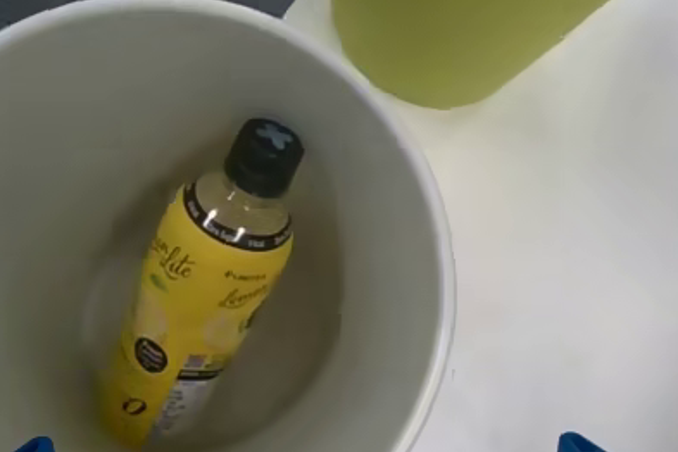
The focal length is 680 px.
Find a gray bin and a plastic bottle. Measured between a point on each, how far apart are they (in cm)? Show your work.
Gray bin: at (420, 276), depth ≈ 25.8 cm
Plastic bottle: at (211, 285), depth ≈ 31.8 cm
Gap in the image plane ≈ 8.8 cm
Depth gap = 31.8 − 25.8 = 6.0 cm
Straight-line distance = √(gap in the image plane² + depth gap²) = √(8.8² + 6.0²) = 10.7 cm
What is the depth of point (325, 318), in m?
0.42
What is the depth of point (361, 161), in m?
0.28
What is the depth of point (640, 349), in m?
0.48
